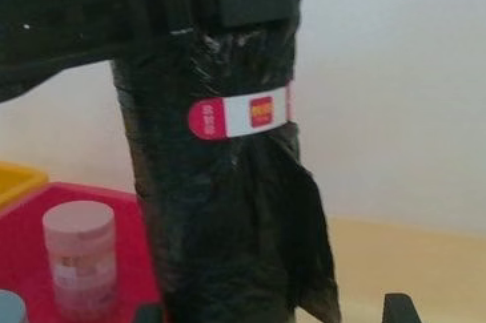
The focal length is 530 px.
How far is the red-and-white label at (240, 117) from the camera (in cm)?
13.2
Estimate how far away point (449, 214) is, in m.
0.445
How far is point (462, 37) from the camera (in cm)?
38.9
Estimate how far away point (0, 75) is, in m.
0.114
